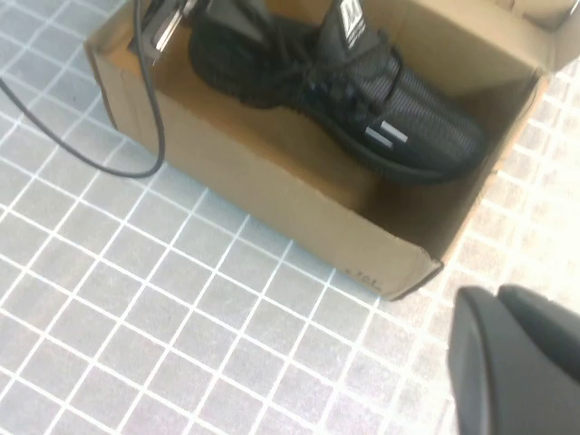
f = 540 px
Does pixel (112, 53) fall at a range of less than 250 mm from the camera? No.
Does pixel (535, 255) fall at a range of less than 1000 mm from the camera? Yes.
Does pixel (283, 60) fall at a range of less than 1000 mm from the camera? Yes.
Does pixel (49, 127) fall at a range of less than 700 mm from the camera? Yes.
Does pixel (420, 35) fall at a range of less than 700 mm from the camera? Yes.
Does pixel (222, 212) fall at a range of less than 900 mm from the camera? Yes.
